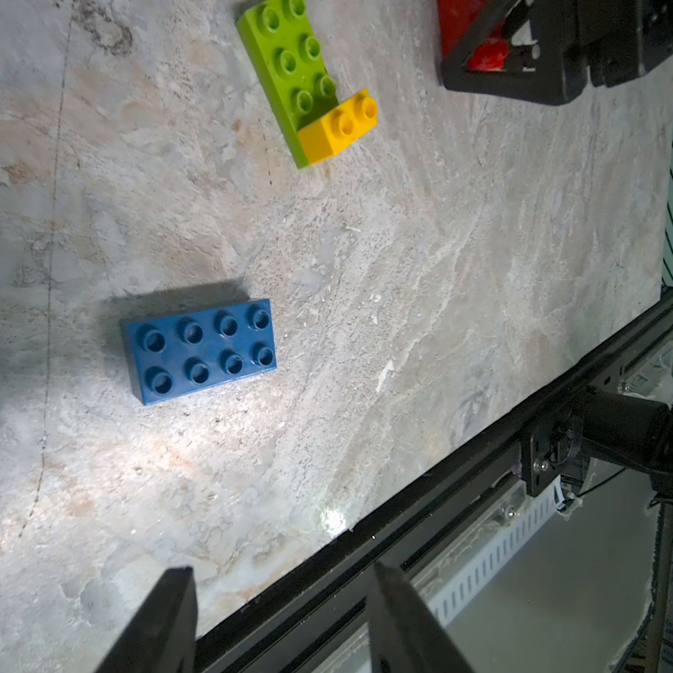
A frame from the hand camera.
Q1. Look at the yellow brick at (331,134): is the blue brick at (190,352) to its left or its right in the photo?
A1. left

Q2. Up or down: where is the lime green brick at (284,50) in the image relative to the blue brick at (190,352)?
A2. up

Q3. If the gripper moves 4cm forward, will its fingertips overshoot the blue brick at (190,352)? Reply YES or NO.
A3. NO

